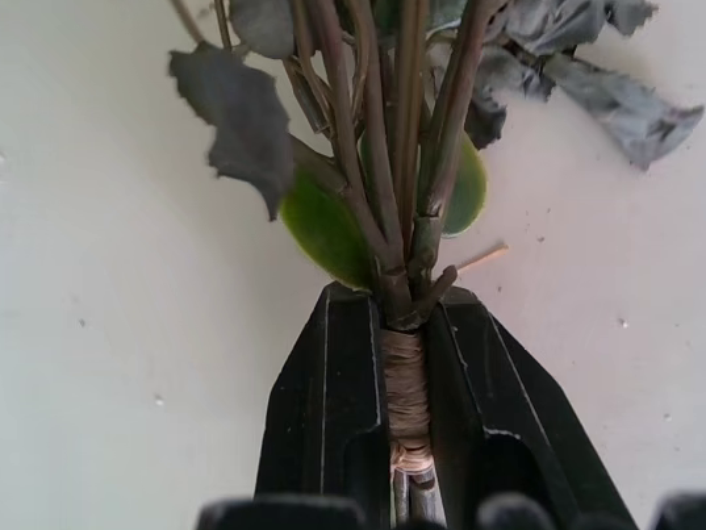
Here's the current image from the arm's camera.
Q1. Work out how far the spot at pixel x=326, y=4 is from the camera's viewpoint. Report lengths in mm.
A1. 76 mm.

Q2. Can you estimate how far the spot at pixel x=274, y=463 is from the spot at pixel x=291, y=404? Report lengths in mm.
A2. 8 mm.

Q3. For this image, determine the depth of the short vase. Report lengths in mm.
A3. I don't see the short vase anywhere in the frame.

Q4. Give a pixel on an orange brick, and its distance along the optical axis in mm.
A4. I don't see the orange brick anywhere in the frame.

